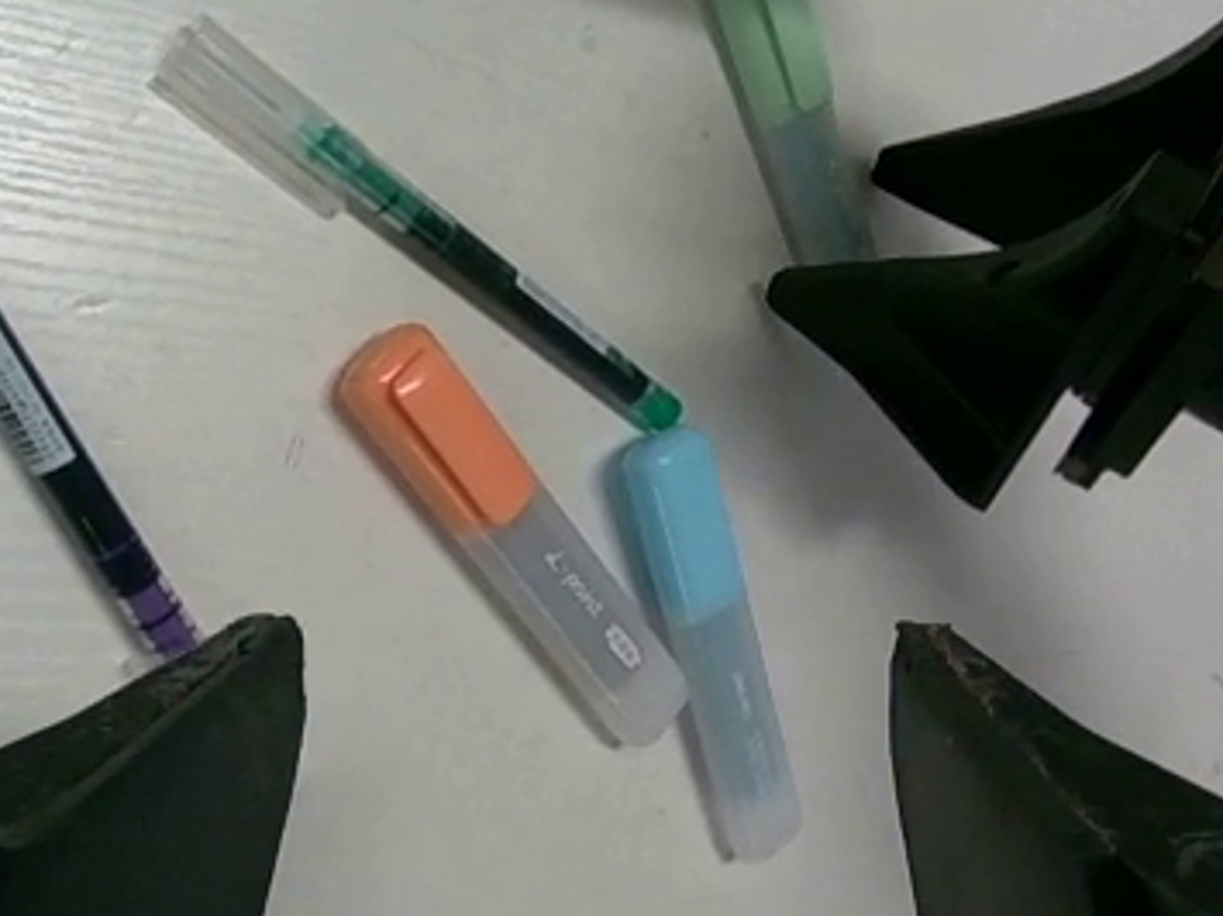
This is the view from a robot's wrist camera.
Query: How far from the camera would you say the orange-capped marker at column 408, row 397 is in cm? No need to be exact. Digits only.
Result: 27
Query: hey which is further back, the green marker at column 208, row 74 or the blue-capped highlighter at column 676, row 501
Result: blue-capped highlighter
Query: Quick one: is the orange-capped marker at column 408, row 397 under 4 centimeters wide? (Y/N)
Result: Y.
